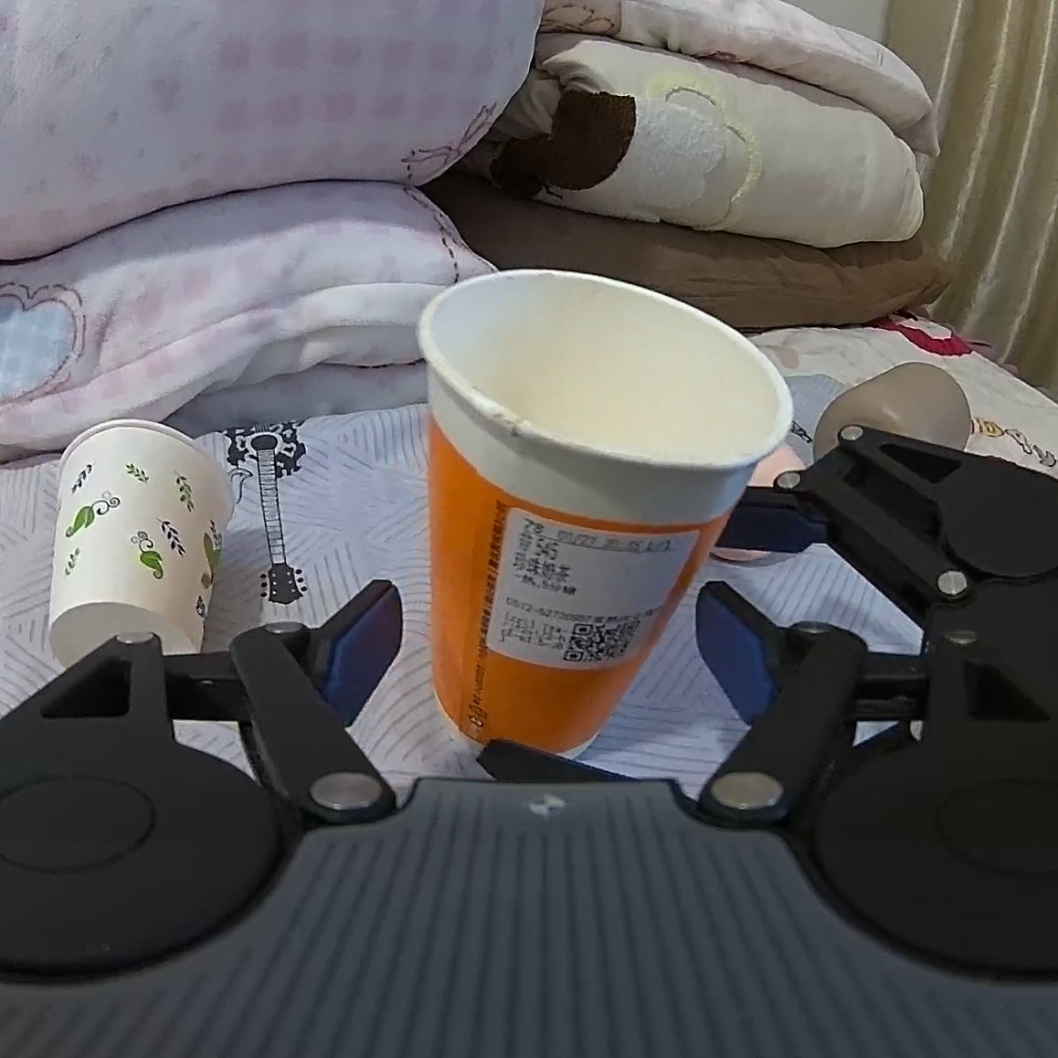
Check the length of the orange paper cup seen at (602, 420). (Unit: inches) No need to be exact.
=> 4in
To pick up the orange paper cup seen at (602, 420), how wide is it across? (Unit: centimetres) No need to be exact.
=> 7cm
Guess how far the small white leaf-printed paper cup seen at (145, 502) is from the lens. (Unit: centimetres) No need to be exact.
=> 20cm
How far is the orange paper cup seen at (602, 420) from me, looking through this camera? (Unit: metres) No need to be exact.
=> 0.18m
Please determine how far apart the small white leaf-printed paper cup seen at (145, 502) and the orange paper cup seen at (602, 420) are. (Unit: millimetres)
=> 151mm
